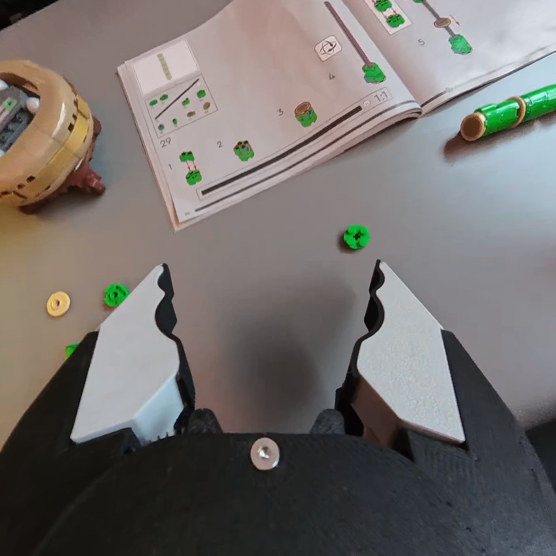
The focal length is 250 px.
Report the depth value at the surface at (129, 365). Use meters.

0.072 m.

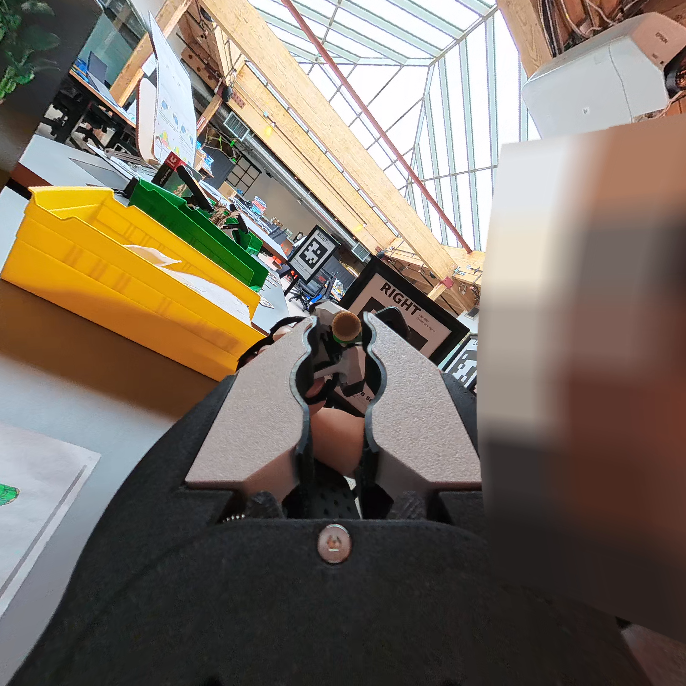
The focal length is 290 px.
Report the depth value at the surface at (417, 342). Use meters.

0.605 m.

